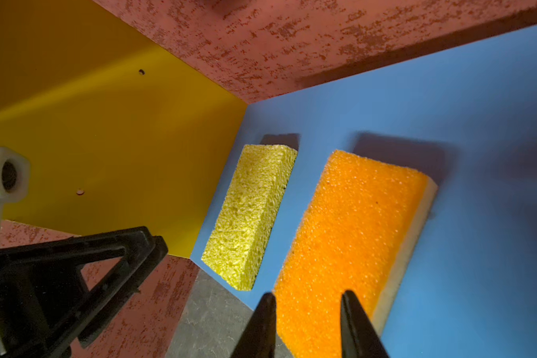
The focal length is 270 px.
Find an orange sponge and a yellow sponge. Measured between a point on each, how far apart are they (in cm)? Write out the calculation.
Orange sponge: pixel (357, 235), depth ≈ 15.0 cm
Yellow sponge: pixel (235, 247), depth ≈ 23.9 cm
Offset in the image plane ≈ 9.7 cm
Depth offset = 23.9 - 15.0 = 8.9 cm
Straight-line distance = √(offset in the image plane² + depth offset²) = √(9.7² + 8.9²) = 13.2 cm
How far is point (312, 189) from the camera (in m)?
0.221
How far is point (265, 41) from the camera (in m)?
0.370
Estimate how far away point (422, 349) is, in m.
0.126
